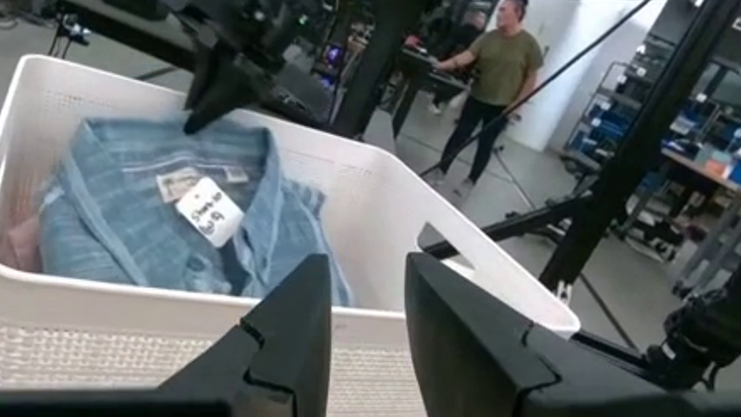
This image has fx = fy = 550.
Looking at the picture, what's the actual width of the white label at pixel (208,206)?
About 4.9 cm, judging by the image.
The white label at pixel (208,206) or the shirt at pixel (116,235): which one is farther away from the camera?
Looks like the white label.
